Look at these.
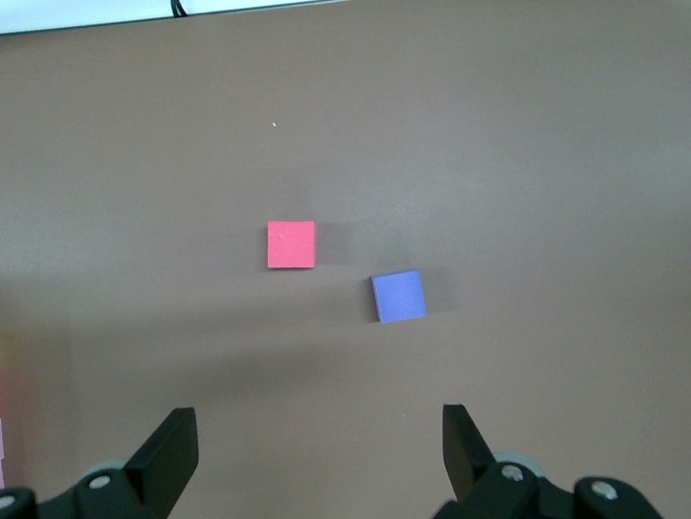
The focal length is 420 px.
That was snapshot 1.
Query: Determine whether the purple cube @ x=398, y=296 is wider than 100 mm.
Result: no
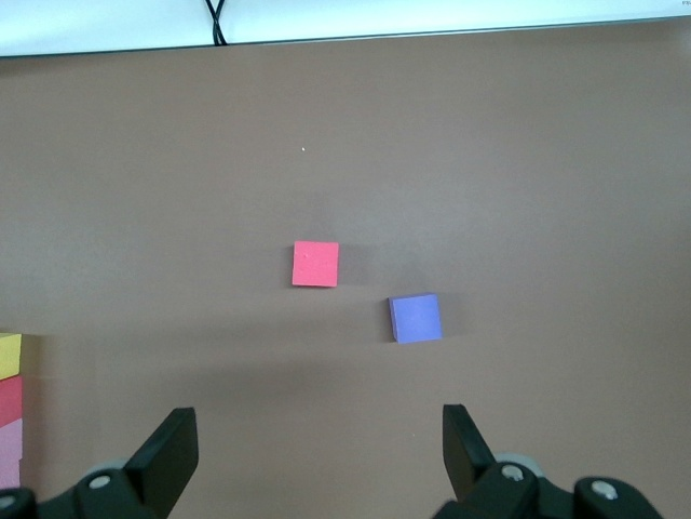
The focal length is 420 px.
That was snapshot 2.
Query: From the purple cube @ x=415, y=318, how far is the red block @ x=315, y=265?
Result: 150 mm
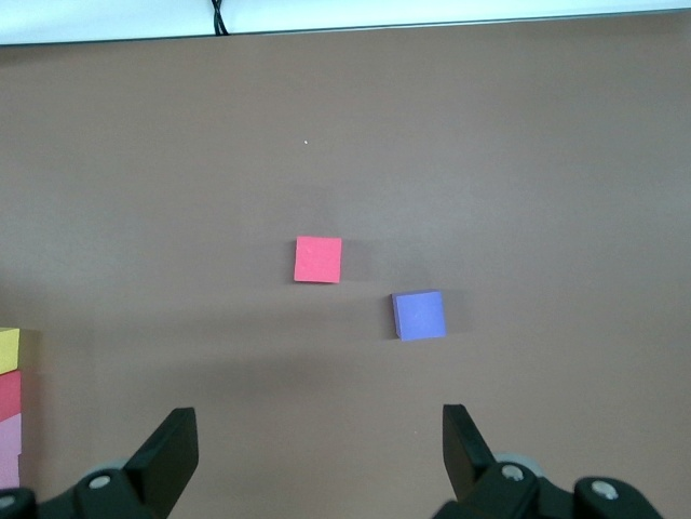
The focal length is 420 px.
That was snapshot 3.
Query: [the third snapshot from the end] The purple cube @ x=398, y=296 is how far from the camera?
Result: 536 mm
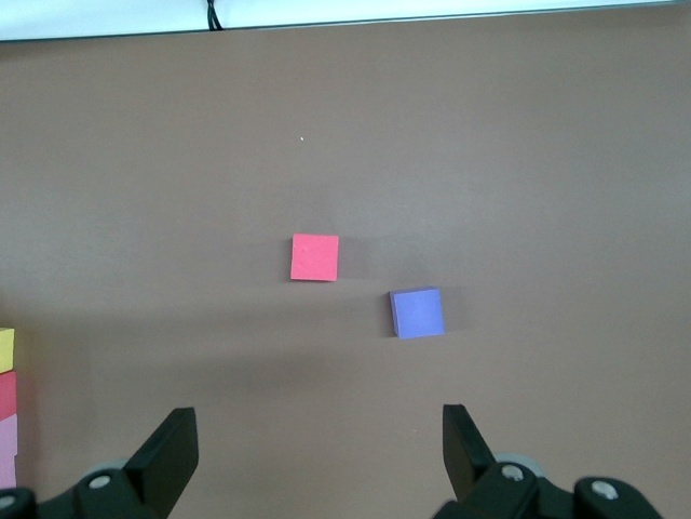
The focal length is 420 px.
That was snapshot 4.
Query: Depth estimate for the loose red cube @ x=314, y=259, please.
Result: 544 mm
